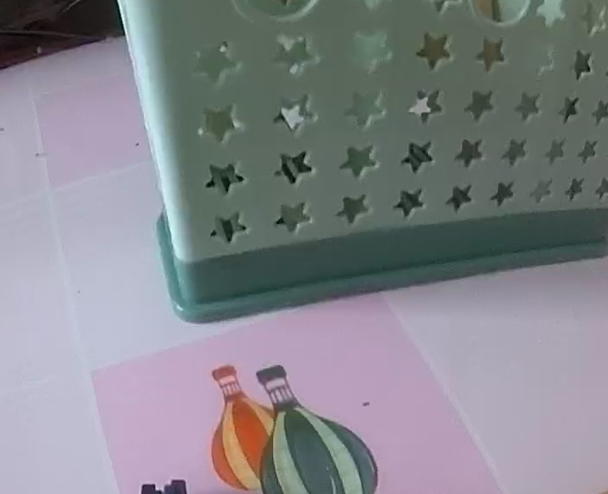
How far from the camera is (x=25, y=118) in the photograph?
25.4 cm

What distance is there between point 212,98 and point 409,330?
92 mm

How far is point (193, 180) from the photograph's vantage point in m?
0.129

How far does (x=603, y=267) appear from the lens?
0.653ft

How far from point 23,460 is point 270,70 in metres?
0.117

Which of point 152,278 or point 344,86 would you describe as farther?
point 152,278

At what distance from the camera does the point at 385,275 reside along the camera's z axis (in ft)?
0.564

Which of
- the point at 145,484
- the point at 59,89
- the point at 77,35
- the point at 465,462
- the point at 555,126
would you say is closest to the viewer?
the point at 145,484

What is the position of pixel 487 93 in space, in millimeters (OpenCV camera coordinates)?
(53, -44, 139)

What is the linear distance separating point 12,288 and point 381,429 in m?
0.129

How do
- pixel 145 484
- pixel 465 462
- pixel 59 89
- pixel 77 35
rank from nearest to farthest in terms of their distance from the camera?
pixel 145 484, pixel 465 462, pixel 59 89, pixel 77 35

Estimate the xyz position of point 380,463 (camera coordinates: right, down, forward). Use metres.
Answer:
(0.022, 0.054, 0.129)

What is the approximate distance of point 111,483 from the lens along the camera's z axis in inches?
4.56

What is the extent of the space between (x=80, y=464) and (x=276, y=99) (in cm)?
10.4

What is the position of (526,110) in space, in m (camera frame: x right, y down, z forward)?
(0.068, -0.043, 0.147)

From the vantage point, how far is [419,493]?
0.123 meters

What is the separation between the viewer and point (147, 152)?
22.7cm

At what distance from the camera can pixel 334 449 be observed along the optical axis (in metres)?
0.130

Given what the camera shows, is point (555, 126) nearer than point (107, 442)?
No

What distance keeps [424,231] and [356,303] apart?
3.2cm

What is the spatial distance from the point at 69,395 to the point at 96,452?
0.83 inches

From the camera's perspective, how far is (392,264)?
0.171 m
